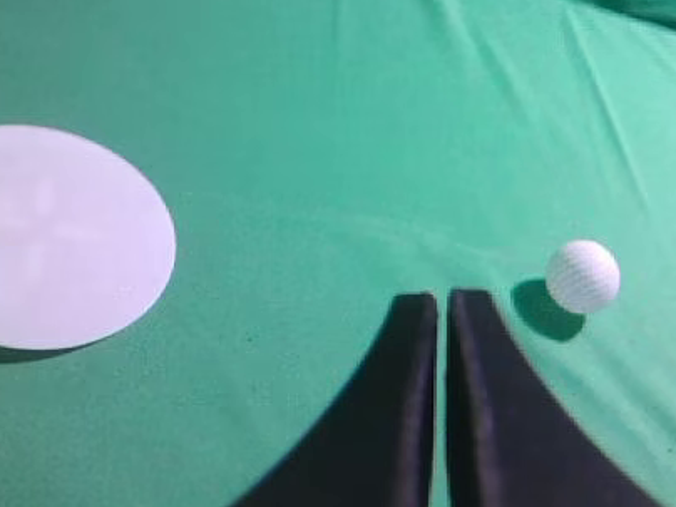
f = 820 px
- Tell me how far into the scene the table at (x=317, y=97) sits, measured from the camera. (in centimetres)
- 51.6 centimetres.
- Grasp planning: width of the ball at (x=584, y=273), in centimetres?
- 3.9 centimetres.
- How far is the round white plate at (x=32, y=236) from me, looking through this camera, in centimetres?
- 35.5 centimetres.
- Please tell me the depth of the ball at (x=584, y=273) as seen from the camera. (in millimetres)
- 435 millimetres.
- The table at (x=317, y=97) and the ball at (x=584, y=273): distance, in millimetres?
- 199 millimetres.
